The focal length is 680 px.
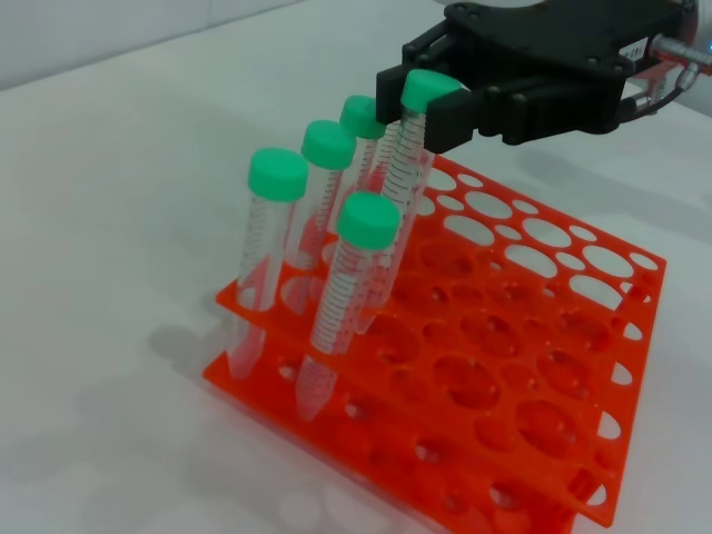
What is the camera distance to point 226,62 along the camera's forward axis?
22.59 inches

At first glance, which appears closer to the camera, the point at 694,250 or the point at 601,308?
the point at 601,308

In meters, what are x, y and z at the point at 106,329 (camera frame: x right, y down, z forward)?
(-0.112, 0.028, 0.315)

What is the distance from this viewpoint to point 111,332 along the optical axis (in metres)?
0.32

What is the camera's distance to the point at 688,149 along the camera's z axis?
70.2 cm

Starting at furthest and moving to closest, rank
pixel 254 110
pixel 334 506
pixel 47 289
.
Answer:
pixel 254 110 → pixel 47 289 → pixel 334 506

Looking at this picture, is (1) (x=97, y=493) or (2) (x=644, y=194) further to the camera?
(2) (x=644, y=194)

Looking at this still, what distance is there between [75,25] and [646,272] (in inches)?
16.33

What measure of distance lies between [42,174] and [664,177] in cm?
52.2

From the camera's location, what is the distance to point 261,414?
299 mm

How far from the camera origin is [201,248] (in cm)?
37.7

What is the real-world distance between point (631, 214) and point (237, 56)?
355 millimetres

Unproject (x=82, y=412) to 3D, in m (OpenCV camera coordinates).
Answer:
(-0.108, 0.058, 0.279)

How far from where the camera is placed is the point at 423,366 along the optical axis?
0.891ft

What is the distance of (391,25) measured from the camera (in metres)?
0.77

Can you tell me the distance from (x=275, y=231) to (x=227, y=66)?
0.36 metres

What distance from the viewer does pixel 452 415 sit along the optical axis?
254mm

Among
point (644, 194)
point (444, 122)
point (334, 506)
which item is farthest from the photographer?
point (644, 194)

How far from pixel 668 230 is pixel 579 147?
0.13 meters

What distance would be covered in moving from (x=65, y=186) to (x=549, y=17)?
27.4 cm

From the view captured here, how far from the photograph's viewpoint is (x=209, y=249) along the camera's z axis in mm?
379

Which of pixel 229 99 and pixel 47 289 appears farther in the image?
pixel 229 99

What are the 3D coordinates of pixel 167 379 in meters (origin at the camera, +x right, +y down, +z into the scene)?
(-0.080, 0.049, 0.302)
